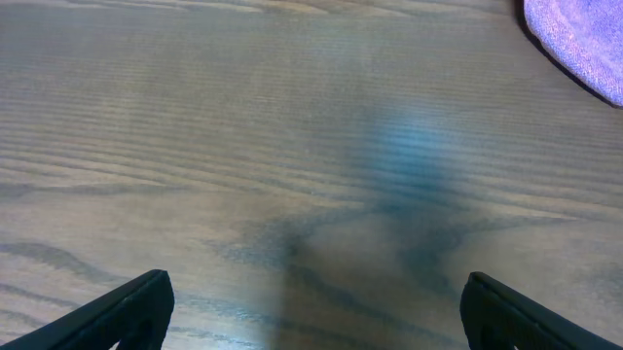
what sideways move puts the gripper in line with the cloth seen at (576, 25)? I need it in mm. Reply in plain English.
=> It comes to 209 mm right.
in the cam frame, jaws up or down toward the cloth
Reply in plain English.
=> Camera frame says up.
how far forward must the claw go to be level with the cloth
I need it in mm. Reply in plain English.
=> Roughly 206 mm ahead of the tips.
